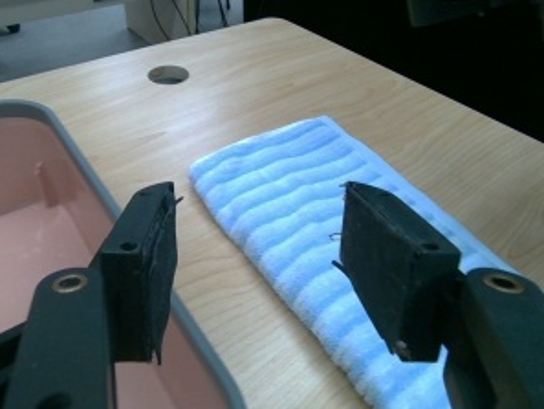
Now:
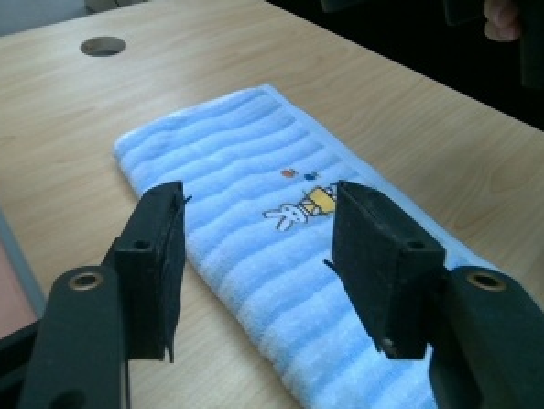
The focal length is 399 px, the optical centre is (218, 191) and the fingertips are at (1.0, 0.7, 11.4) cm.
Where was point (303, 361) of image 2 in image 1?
[377, 370]
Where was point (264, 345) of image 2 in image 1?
[339, 355]
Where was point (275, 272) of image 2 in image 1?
[346, 289]
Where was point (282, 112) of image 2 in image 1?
[341, 142]
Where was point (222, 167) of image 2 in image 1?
[289, 192]
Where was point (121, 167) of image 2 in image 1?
[197, 189]
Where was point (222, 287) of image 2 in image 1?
[297, 300]
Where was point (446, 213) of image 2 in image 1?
[499, 242]
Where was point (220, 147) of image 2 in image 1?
[286, 173]
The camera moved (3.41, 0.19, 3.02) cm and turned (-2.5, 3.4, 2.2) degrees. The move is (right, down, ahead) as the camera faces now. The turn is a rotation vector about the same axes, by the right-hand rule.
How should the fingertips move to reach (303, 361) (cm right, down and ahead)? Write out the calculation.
Match in image 1: (377, 370)
Lens distortion: small
Without the rotation = (377, 370) rotated by (2.5, -3.4, -2.2) degrees = (354, 340)
Disparity in x = 354 − 303 = 51 px
Pixels from centre = 354 − 218 = 136 px
Depth = (focal length × move right − pixels from centre × move ahead) ÷ disparity = (399 × 3.41 − 136 × 3.02) ÷ 51 = (1360.59 − 410.72) ÷ 51 = 949.87 ÷ 51 = 18.6 cm
Right of the camera = (x − centre x) × depth ÷ focal length = (303 − 218) × 18.6 ÷ 399 = 4.0 cm
Down from the camera = (y − centre y) × depth ÷ focal length = (361 − 191) × 18.6 ÷ 399 = 7.9 cm
Offset = (right, down, depth) − fingertips = (4.0, 7.9, 18.6) − (1.0, 0.7, 11.4) = (3.0, 7.2, 7.2) cm
Between the fingers? no
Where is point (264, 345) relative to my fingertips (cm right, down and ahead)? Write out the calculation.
Match in image 1: (339, 355)
Lens distortion: small
Without the rotation = (339, 355) rotated by (2.5, -3.4, -2.2) degrees = (317, 328)
Disparity in x = 317 − 264 = 53 px
Pixels from centre = 317 − 218 = 99 px
Depth = (focal length × move right − pixels from centre × move ahead) ÷ disparity = (399 × 3.41 − 99 × 3.02) ÷ 53 = (1360.59 − 298.98) ÷ 53 = 1061.61 ÷ 53 = 20.0 cm
Right of the camera = (x − centre x) × depth ÷ focal length = (264 − 218) × 20.0 ÷ 399 = 2.3 cm
Down from the camera = (y − centre y) × depth ÷ focal length = (345 − 191) × 20.0 ÷ 399 = 7.7 cm
Offset = (right, down, depth) − fingertips = (2.3, 7.7, 20.0) − (1.0, 0.7, 11.4) = (1.3, 7.0, 8.6) cm
Between the fingers? no
